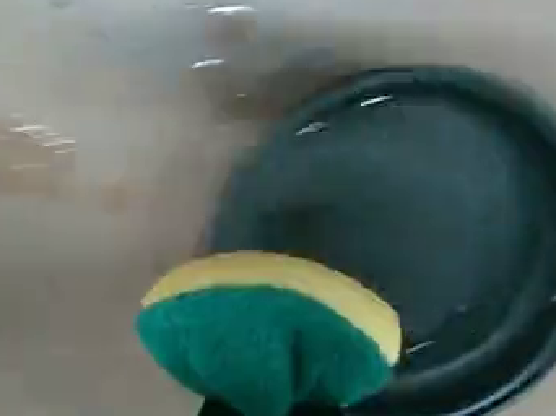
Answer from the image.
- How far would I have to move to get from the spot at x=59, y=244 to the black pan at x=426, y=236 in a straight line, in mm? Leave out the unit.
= 159
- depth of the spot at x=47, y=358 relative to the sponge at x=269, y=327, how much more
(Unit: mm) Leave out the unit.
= 160
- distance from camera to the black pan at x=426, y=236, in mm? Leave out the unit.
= 273
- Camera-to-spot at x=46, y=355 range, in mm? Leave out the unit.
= 292
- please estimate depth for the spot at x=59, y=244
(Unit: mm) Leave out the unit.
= 275
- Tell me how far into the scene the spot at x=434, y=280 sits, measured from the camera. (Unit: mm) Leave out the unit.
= 281
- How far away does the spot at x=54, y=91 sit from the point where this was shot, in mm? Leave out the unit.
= 253
